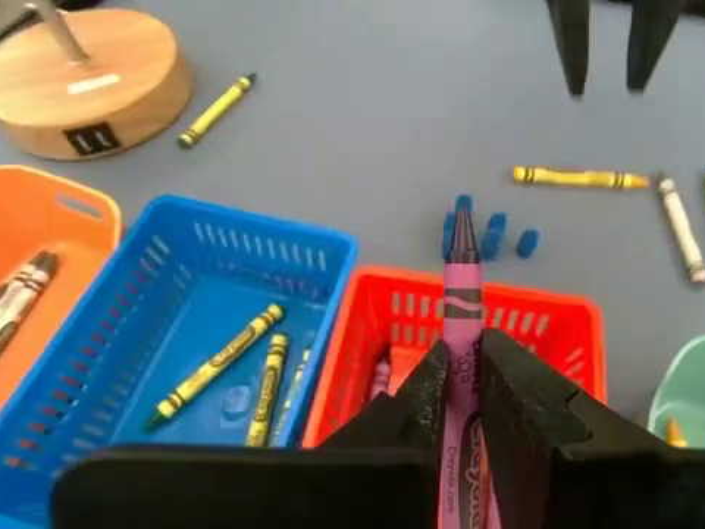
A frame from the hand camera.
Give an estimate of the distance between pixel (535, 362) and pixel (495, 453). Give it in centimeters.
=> 1.8 cm
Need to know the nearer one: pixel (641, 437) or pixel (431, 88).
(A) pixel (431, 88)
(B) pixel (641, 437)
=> B
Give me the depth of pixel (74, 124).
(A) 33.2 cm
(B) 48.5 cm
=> A
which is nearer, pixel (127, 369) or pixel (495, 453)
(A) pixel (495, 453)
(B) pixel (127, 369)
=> A
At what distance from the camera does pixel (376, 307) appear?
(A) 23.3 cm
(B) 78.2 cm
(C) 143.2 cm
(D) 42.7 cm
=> A
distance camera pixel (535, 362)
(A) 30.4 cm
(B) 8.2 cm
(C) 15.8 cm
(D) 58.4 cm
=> B
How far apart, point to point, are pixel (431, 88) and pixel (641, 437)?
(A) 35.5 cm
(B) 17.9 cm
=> A
